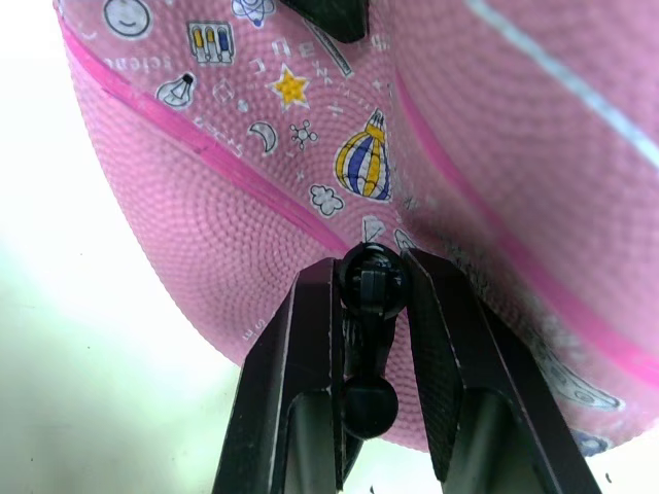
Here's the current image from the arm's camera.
Input: Tell me: pixel (61,389) or pixel (231,220), which is nearer the camera?
Output: pixel (231,220)
Input: camera distance: pixel (149,439) less than pixel (178,54)? (Y/N)
Output: N.
Input: Find the real distance, not the image one, between pixel (149,439) and pixel (231,220). Report lengths in centimeters.
Output: 8.9
Input: How much farther from the viewer is pixel (129,201) than pixel (437,438)? Report lengths in centimeters.
Output: 2.1
